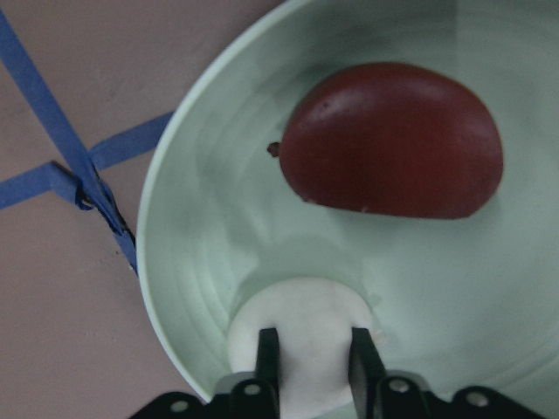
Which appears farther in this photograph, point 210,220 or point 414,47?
point 210,220

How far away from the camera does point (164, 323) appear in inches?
6.16

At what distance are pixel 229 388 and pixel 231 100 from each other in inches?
3.56

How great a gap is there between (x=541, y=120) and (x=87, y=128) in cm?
16.4

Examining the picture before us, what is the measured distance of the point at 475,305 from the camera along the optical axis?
0.581 ft

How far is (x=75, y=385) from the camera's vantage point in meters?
0.204

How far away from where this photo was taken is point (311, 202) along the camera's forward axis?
5.40 inches

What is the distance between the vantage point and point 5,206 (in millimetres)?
163

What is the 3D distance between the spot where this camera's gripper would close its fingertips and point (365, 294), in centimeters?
3.5

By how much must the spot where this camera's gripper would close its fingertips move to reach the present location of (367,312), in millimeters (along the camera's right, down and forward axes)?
(23, -16, 5)

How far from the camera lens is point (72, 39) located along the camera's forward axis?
138mm

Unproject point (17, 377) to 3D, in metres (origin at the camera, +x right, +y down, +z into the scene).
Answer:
(-0.134, 0.085, 0.202)

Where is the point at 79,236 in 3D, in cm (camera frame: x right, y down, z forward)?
(-8.5, 1.2, 16.9)

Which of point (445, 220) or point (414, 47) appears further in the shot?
point (445, 220)

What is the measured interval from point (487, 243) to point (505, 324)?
4.4 centimetres

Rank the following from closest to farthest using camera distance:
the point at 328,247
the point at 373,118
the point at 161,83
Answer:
the point at 373,118
the point at 161,83
the point at 328,247

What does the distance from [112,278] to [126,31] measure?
0.102 meters

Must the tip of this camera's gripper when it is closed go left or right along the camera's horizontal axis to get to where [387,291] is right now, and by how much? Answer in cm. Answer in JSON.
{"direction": "right", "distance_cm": 3.3}

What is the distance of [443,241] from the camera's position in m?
0.164

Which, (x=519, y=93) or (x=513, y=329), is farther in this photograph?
(x=513, y=329)

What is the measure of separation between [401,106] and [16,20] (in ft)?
0.428

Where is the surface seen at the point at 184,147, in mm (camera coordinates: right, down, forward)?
(-32, -20, 133)

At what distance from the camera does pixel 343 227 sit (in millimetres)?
161

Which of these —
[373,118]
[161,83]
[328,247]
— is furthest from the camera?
[328,247]

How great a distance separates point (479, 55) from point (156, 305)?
5.62 inches

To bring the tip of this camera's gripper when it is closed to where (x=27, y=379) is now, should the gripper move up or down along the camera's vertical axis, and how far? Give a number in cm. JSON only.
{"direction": "down", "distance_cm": 2.8}

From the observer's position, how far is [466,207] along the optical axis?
0.453 ft
